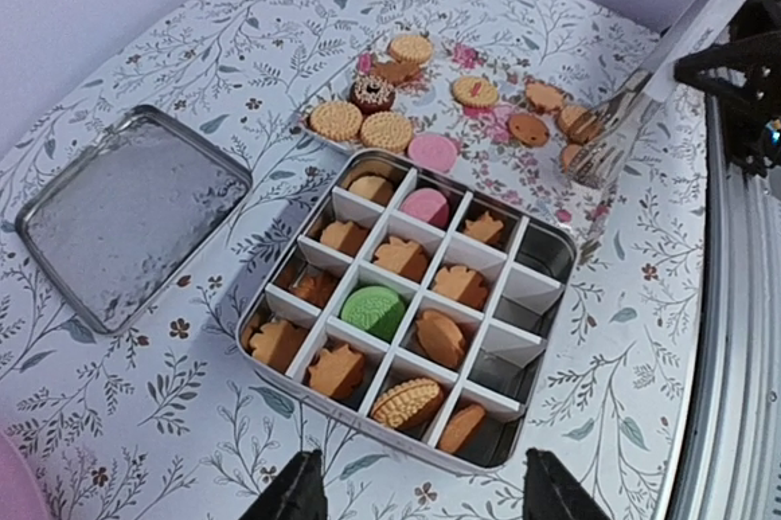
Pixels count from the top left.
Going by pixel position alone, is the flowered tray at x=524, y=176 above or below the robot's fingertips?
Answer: above
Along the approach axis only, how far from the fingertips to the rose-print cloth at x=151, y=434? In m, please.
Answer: 0.113 m
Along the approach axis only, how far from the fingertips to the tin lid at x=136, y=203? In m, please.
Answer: 0.263 m
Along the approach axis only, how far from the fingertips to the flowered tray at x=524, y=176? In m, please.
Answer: 0.337 m
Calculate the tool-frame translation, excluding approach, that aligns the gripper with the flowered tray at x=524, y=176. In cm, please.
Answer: right 9.2 cm and down 3.7 cm
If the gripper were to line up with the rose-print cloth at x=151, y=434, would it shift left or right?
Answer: left
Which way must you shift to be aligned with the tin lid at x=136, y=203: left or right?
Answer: left
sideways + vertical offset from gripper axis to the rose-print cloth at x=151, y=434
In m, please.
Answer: left 0.188 m and down 0.145 m
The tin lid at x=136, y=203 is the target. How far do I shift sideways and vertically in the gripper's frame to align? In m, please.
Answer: left 0.252 m and down 0.032 m
